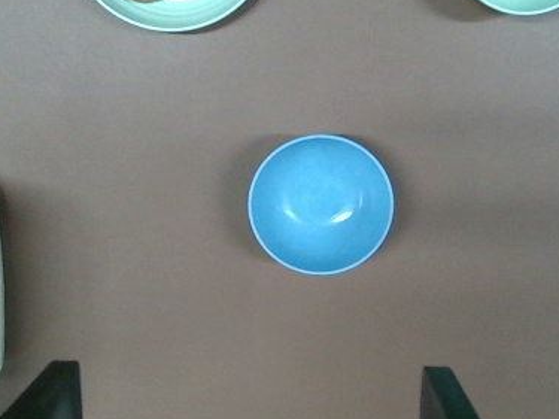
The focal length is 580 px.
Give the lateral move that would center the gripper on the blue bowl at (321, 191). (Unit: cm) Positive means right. 4
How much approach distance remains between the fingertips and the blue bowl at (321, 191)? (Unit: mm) 405
